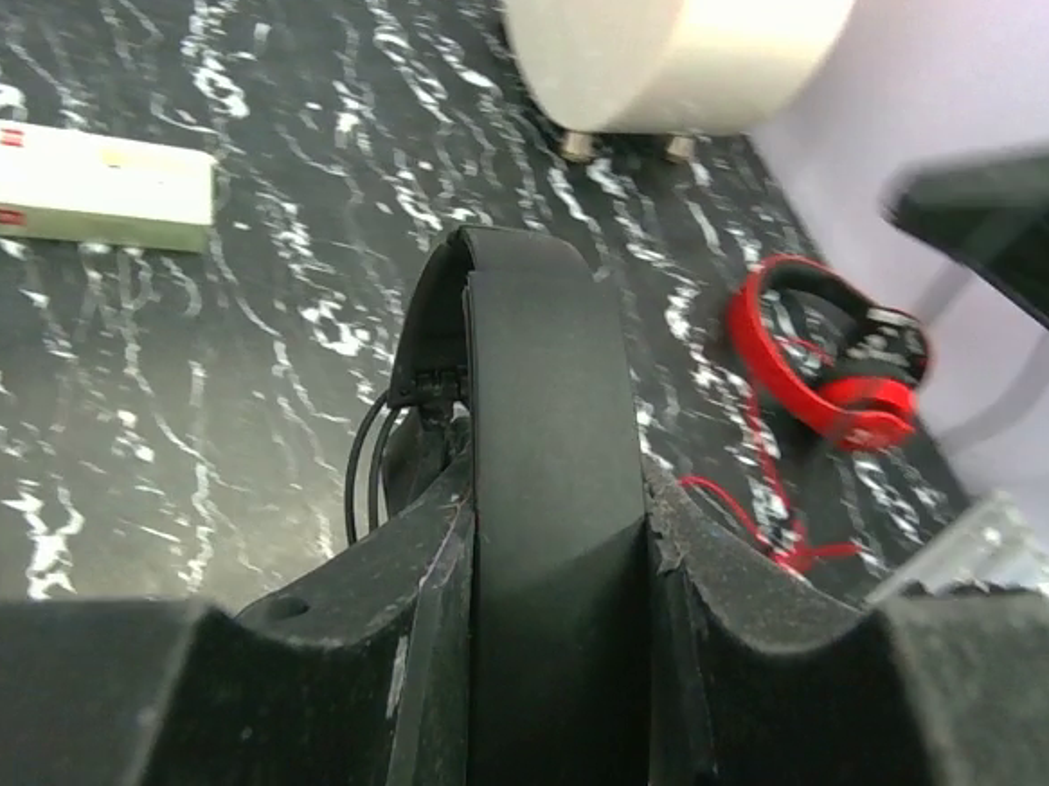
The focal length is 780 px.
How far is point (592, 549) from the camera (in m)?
0.106
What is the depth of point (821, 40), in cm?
60.3
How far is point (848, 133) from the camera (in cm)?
79.8
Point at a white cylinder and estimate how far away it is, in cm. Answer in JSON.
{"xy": [675, 20], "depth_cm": 53.0}
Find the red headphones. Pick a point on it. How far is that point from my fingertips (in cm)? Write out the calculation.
Where the fingertips would meet: pixel (561, 454), depth: about 14.9 cm
Red headphones: pixel (855, 403), depth: about 63.7 cm
Forward = object depth - fingertip depth = 63.7 - 14.9 = 48.8 cm
Right of the fingertips: about 23.3 cm
Down from the fingertips: about 1.7 cm
Total distance = sqrt(forward^2 + right^2 + down^2) = sqrt(48.8^2 + 23.3^2 + 1.7^2) = 54.1 cm
